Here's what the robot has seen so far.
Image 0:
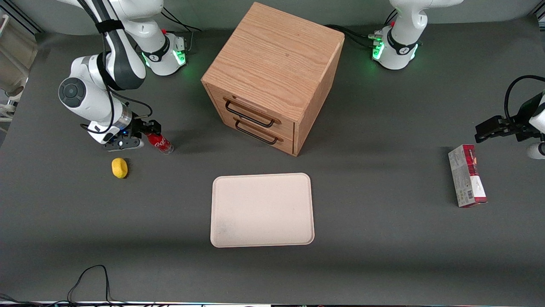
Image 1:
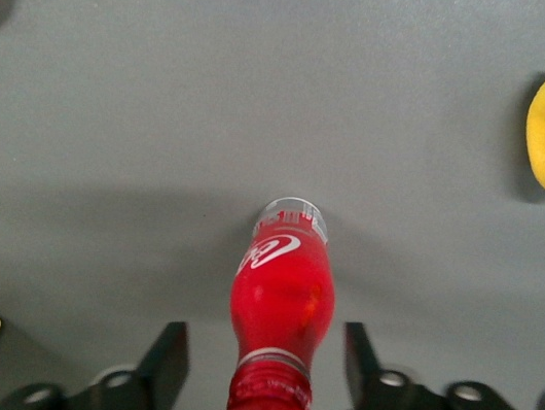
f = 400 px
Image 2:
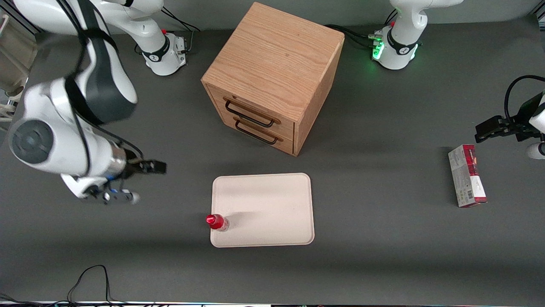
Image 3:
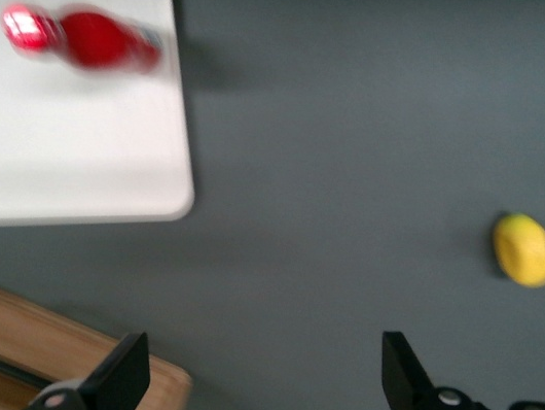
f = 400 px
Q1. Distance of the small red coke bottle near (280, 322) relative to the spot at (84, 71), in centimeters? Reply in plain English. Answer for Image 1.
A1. The straight-line distance between the spot at (84, 71) and the small red coke bottle near (280, 322) is 22.8 cm.

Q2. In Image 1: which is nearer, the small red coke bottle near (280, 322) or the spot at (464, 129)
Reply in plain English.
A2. Between the small red coke bottle near (280, 322) and the spot at (464, 129), the lens is nearest to the small red coke bottle near (280, 322).

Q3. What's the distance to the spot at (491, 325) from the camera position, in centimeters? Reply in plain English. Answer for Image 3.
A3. By my estimate, the spot at (491, 325) is 50.3 cm from the camera.

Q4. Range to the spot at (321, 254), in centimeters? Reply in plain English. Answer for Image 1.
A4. From where the picture was taken, the spot at (321, 254) is about 20.9 cm away.

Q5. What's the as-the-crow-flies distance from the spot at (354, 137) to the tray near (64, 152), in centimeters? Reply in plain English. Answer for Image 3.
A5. The 3D distance between the spot at (354, 137) and the tray near (64, 152) comes to 33.0 cm.

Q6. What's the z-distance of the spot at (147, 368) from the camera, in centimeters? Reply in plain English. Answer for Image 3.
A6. The z-distance from the camera to the spot at (147, 368) is 14.4 cm.

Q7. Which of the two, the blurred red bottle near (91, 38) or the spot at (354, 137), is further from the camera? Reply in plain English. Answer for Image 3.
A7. Seen from the camera, of the blurred red bottle near (91, 38) and the spot at (354, 137) the further one is the spot at (354, 137).

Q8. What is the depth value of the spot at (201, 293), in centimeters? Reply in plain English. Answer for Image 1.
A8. The distance between the lens and the spot at (201, 293) is 31.6 cm.

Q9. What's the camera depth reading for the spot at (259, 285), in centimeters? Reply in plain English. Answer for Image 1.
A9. The camera is separated from the spot at (259, 285) by 17.6 cm.

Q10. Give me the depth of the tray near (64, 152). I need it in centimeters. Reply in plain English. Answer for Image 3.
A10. Along the camera's viewing axis, the tray near (64, 152) is 45.7 cm out.

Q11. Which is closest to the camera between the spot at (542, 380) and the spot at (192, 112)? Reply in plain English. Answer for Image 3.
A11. Comparing the spot at (542, 380) with the spot at (192, 112), the nearer to the camera is the spot at (192, 112).

